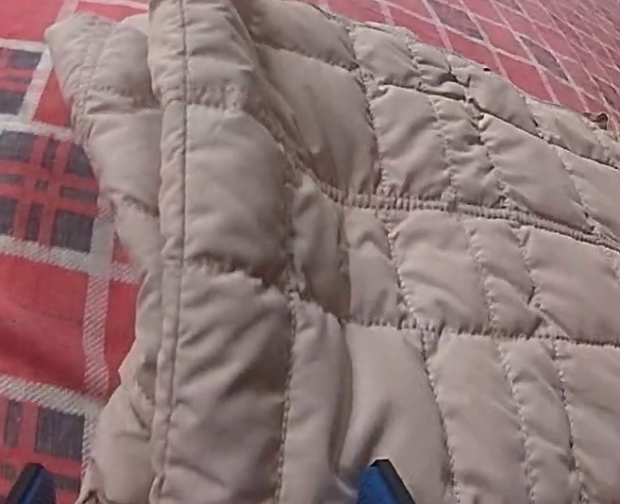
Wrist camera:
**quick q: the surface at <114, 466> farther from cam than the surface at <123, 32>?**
No

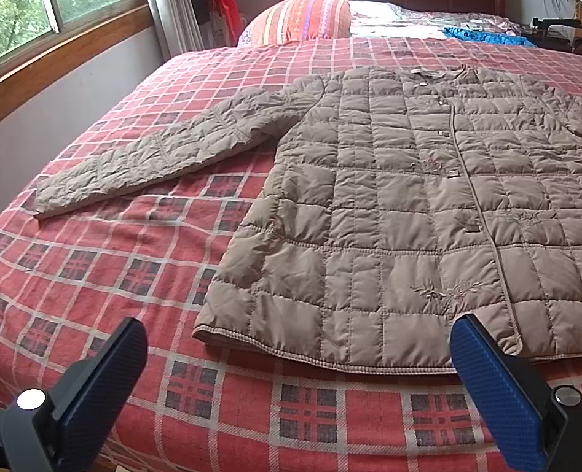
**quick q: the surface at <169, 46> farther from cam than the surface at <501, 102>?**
Yes

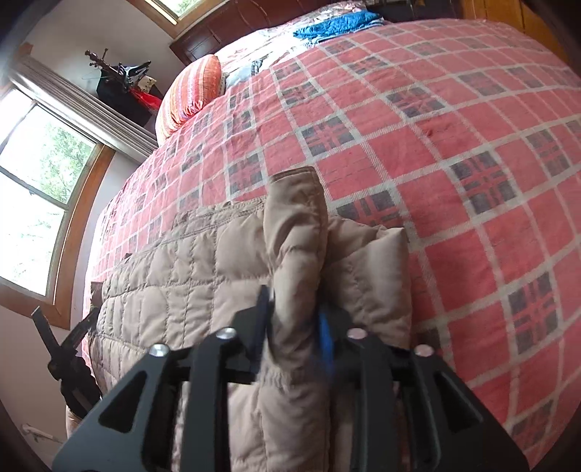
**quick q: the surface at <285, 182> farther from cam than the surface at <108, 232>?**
No

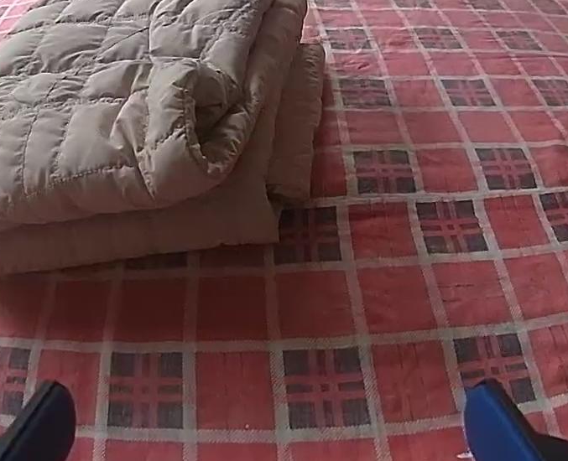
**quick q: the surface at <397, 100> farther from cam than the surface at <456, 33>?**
No

